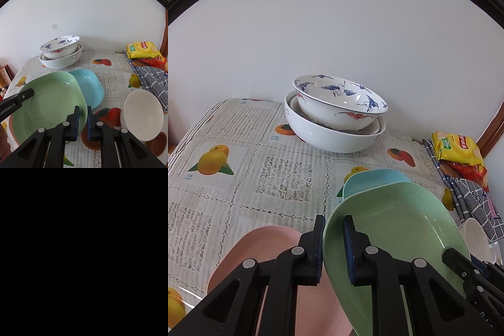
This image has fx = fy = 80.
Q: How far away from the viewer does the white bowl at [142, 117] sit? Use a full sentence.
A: In camera coordinates, the white bowl at [142, 117] has a depth of 16.7cm.
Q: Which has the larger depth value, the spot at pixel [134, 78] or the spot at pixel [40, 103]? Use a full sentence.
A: Seen from the camera, of the spot at pixel [134, 78] and the spot at pixel [40, 103] the further one is the spot at pixel [134, 78].
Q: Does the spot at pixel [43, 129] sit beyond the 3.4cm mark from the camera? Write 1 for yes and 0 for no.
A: 1
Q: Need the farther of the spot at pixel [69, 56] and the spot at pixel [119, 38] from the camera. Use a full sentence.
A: As for the spot at pixel [69, 56] and the spot at pixel [119, 38], the farther away is the spot at pixel [119, 38].
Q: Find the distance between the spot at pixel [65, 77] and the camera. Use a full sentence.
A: The depth of the spot at pixel [65, 77] is 16.8cm.
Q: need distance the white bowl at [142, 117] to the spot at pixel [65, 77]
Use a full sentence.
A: The white bowl at [142, 117] and the spot at pixel [65, 77] are 23.1cm apart.
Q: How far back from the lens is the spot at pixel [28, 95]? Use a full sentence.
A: The picture puts the spot at pixel [28, 95] at a depth of 14.2cm.
